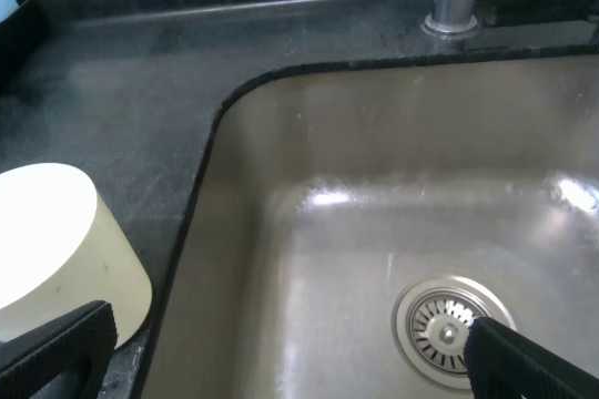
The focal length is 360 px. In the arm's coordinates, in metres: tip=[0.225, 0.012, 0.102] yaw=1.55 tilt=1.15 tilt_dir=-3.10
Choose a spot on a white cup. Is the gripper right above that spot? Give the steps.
White cup: pixel (37, 256)
Going straight down, the gripper lands at: (317, 387)
Error right in the image: about -0.102 m
Error up in the image: about 0.030 m
Image right, in the arm's axes = (cos(yaw), sin(yaw)) = (cos(1.55), sin(1.55)) = (0.021, 1.000)
Image up, in the arm's axes = (-sin(yaw), cos(yaw)) = (-1.000, 0.021)
Move = error right * image right + error up * image up = -0.102 * (0.021, 1.000) + 0.030 * (-1.000, 0.021) = (-0.032, -0.101) m
Goal = tip + move = (0.225, 0.012) + (-0.032, -0.101) = (0.193, -0.089) m
Length of the move = sqrt((-0.032)^2 + (-0.101)^2) = 0.106 m
Lined up (within 0.02 m)? 0.106 >= 0.02, so no
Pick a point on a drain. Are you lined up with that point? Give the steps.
Drain: pixel (440, 305)
Going straight down, the gripper lands at: (317, 387)
Error right in the image: about 0.121 m
Error up in the image: about 0.115 m
Image right, in the arm's axes = (cos(yaw), sin(yaw)) = (cos(1.55), sin(1.55)) = (0.021, 1.000)
Image up, in the arm's axes = (-sin(yaw), cos(yaw)) = (-1.000, 0.021)
Move = error right * image right + error up * image up = 0.121 * (0.021, 1.000) + 0.115 * (-1.000, 0.021) = (-0.112, 0.123) m
Goal = tip + move = (0.225, 0.012) + (-0.112, 0.123) = (0.113, 0.135) m
Length of the move = sqrt((-0.112)^2 + 0.123^2) = 0.166 m
Lined up (within 0.02 m)? 0.166 >= 0.02, so no
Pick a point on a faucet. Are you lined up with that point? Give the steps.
Faucet: pixel (450, 21)
Going straight down, the gripper lands at: (317, 387)
Error right in the image: about 0.142 m
Error up in the image: about 0.330 m
Image right, in the arm's axes = (cos(yaw), sin(yaw)) = (cos(1.55), sin(1.55)) = (0.021, 1.000)
Image up, in the arm's axes = (-sin(yaw), cos(yaw)) = (-1.000, 0.021)
Move = error right * image right + error up * image up = 0.142 * (0.021, 1.000) + 0.330 * (-1.000, 0.021) = (-0.327, 0.149) m
Goal = tip + move = (0.225, 0.012) + (-0.327, 0.149) = (-0.102, 0.161) m
Length of the move = sqrt((-0.327)^2 + 0.149^2) = 0.359 m
Lined up (within 0.02 m)? 0.359 >= 0.02, so no
